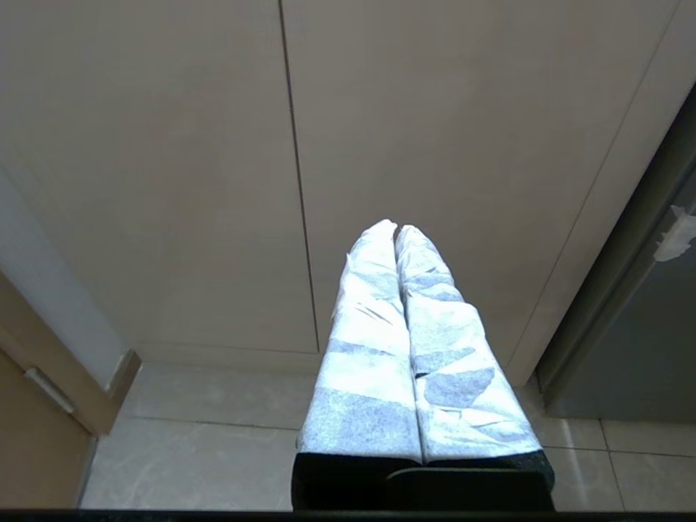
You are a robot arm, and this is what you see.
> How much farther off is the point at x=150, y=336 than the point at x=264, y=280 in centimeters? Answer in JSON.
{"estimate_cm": 19.2}
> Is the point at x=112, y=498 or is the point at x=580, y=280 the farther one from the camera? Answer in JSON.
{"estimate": "point at x=112, y=498"}
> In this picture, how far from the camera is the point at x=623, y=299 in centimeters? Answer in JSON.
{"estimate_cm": 79.6}
